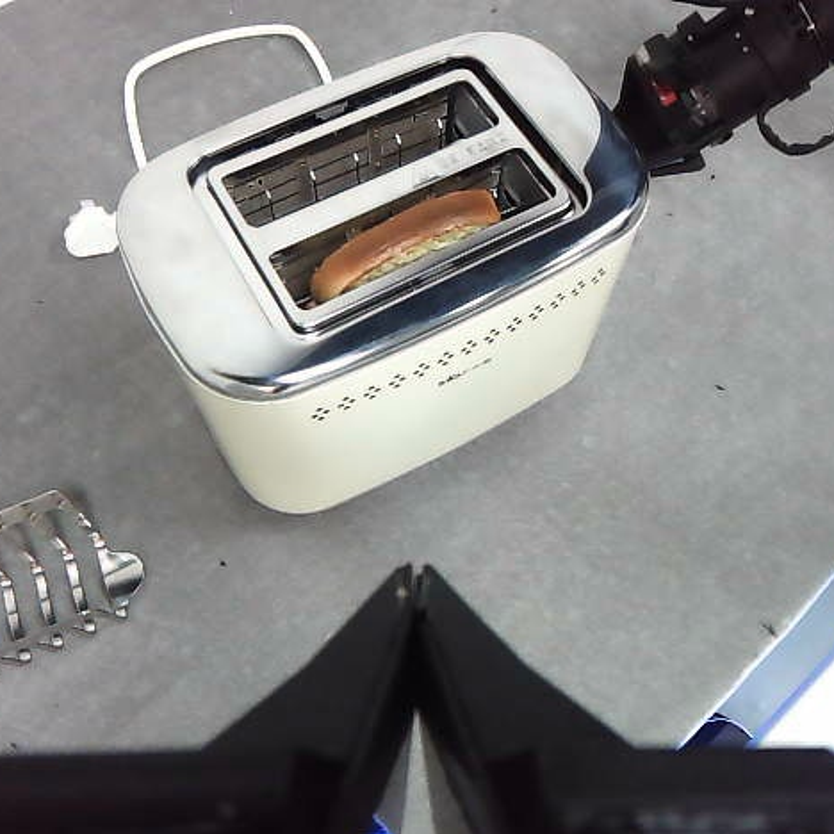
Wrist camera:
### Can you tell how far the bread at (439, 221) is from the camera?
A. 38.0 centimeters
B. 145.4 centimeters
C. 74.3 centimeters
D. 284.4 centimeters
A.

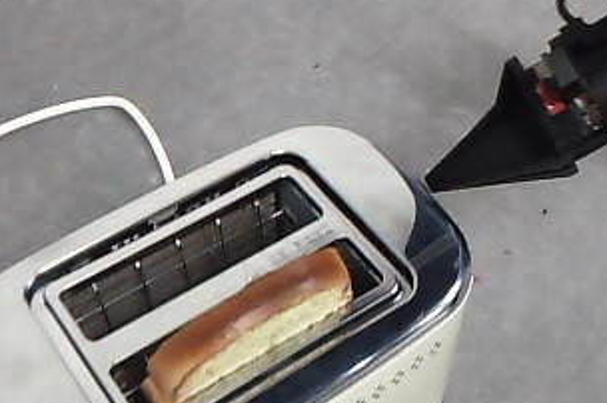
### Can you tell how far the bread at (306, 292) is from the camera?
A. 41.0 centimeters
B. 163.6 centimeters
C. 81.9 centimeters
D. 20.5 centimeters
A.

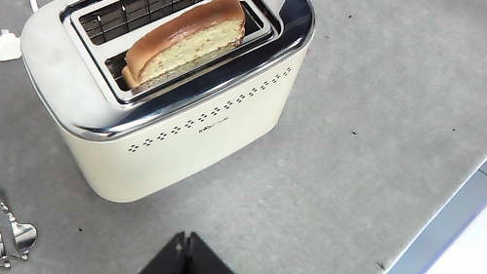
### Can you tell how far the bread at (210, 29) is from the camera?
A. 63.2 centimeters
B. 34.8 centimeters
B.

